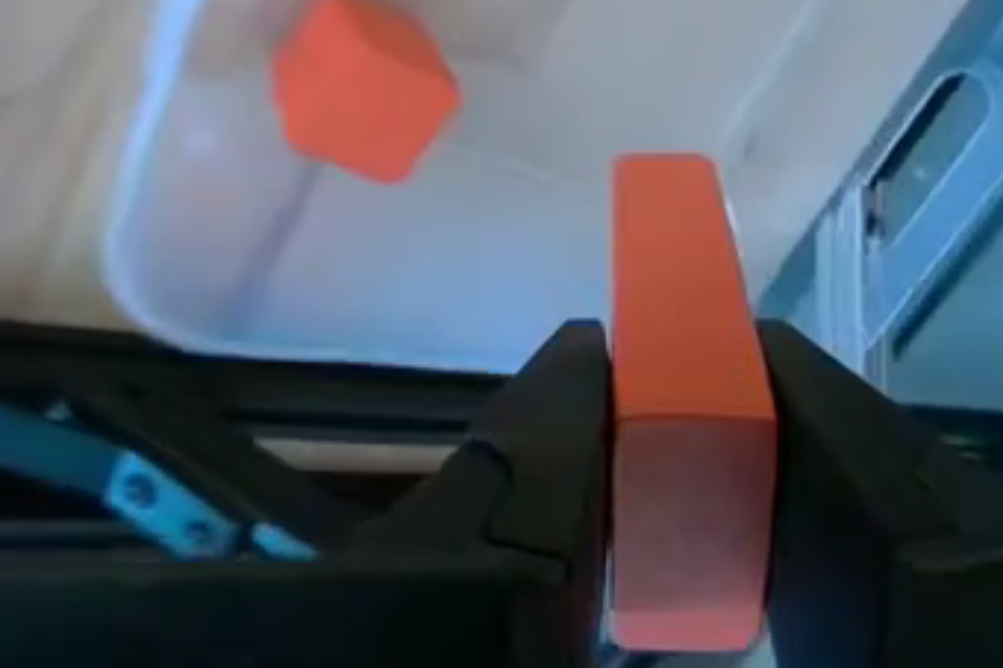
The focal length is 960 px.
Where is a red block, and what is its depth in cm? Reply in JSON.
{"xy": [677, 404], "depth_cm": 8.2}
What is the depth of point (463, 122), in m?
0.27
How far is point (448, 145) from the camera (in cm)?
27.2
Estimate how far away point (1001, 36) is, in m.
0.34
